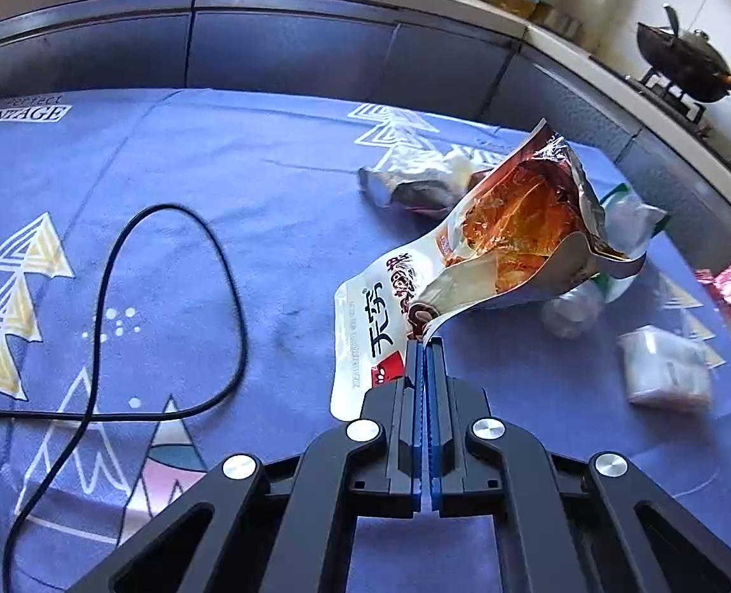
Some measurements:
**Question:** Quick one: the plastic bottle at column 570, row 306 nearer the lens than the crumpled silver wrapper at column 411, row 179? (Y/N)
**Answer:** Y

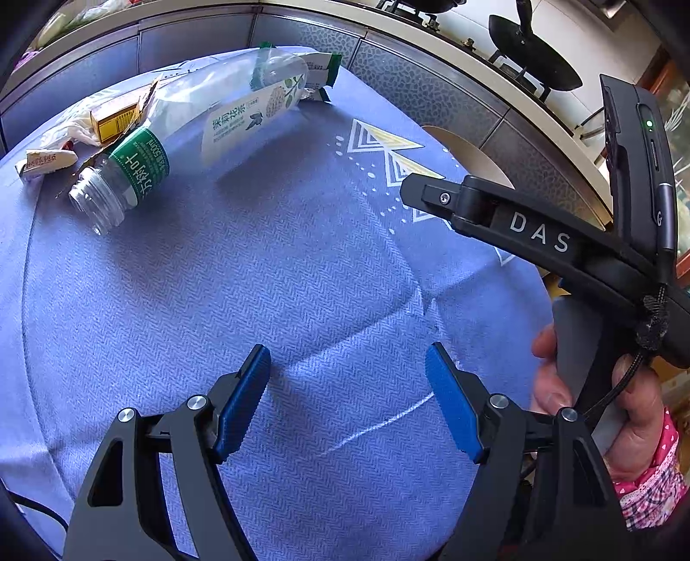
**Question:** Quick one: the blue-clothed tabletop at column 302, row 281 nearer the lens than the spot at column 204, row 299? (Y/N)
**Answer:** N

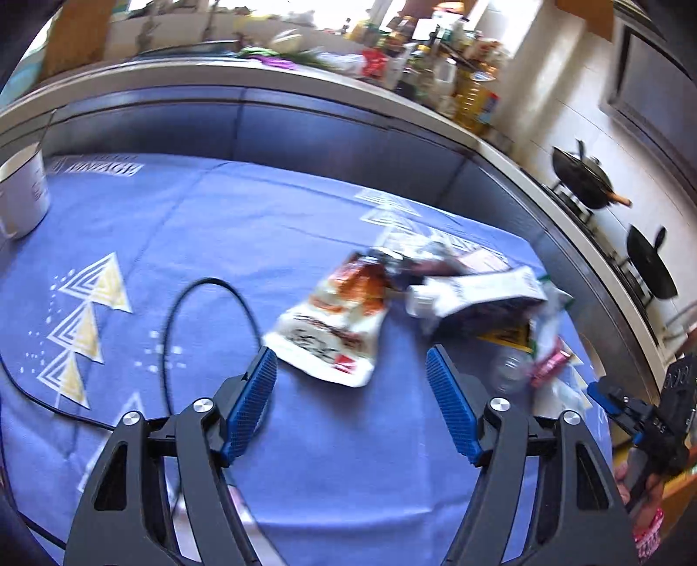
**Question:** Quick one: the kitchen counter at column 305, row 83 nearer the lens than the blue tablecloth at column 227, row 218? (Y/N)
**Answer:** N

